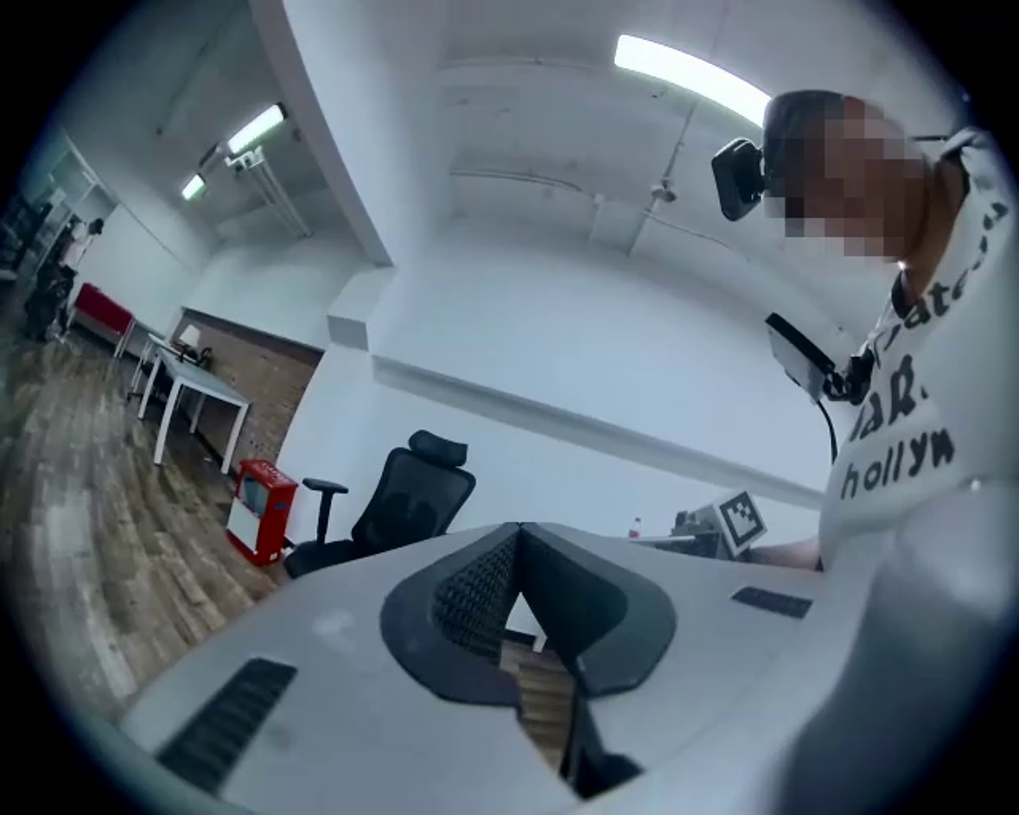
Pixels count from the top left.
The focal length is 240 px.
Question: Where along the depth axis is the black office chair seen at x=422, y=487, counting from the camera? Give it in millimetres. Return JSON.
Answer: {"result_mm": 1216}

